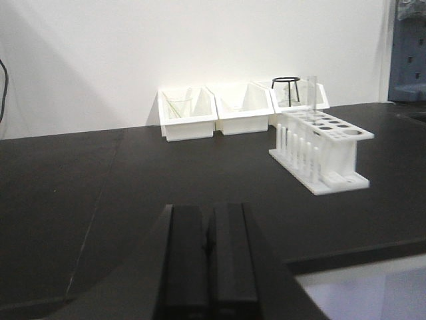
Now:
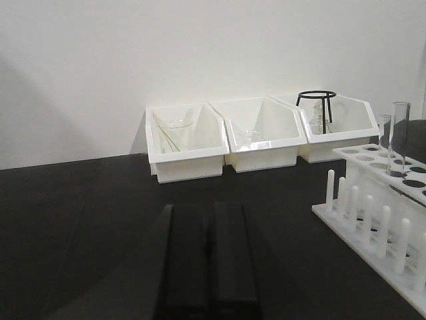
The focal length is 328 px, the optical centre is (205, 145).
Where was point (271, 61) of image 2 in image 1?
[255, 54]
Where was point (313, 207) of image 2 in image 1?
[269, 150]
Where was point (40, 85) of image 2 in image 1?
[80, 71]
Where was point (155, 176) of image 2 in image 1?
[164, 137]
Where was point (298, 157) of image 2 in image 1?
[270, 125]
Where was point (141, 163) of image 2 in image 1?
[154, 130]
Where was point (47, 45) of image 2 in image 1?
[86, 41]
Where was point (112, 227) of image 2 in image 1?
[136, 162]
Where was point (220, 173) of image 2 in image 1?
[211, 135]
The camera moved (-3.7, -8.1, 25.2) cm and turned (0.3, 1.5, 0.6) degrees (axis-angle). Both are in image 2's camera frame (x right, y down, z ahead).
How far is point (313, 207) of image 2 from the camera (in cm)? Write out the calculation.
In image 1: (269, 150)
Lens distortion: small
With the camera's turn undone = (269, 150) rotated by (-0.3, -1.5, -0.6) degrees = (260, 151)
Disparity in y = 151 - 207 = -56 px
Pixels from centre = 151 - 145 = 6 px
Depth = (focal length * move down - pixels from centre * move ahead) / disparity = (328 * (-8.1) - 6 * 25.2) / (-56) = (-2656.8 - 151.2) / (-56) = -2808 / (-56) = 50.1 cm
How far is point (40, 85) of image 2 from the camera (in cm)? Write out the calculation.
In image 1: (80, 71)
Lens distortion: small
With the camera's turn undone = (80, 71) rotated by (-0.3, -1.5, -0.6) degrees = (69, 73)
Disparity in x = 69 - 40 = 29 px
Pixels from centre = 69 - 205 = -136 px
Depth = (focal length * move right - pixels from centre * move ahead) / disparity = (328 * (-3.7) - (-136) * 25.2) / 29 = (-1213.6 - (-3427.2)) / 29 = 2213.6 / 29 = 76.3 cm
